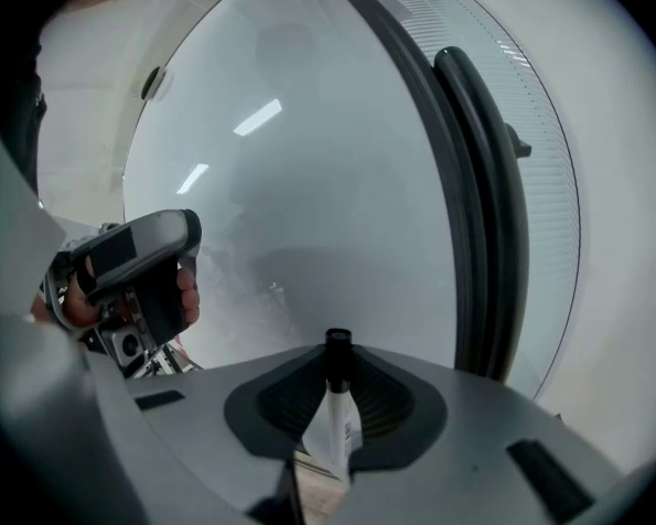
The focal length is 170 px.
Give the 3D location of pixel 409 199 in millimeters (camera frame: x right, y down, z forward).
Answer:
(51, -40, 94)

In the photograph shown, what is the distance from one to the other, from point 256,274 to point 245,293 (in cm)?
3.5

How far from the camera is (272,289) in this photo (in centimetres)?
15.6

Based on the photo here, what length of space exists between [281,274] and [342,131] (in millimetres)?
121

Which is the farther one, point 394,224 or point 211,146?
point 211,146

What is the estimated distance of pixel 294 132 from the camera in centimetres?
10.6

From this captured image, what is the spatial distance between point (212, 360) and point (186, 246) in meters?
0.355

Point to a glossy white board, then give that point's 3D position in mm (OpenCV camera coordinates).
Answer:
(313, 181), at (-11, -58, 112)

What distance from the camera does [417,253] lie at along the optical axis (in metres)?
0.103

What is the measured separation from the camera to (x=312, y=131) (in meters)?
0.101

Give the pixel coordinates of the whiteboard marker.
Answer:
(340, 418)

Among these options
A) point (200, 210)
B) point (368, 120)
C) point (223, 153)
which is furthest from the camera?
point (200, 210)

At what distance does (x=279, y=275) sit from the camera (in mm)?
148

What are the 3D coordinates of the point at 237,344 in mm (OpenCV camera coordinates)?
(-137, 122, 220)

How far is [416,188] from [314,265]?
9.1 cm

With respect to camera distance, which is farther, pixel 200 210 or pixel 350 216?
pixel 200 210

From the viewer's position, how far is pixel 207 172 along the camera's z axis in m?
0.156

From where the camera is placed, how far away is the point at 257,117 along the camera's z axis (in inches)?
4.51

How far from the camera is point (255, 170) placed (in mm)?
128
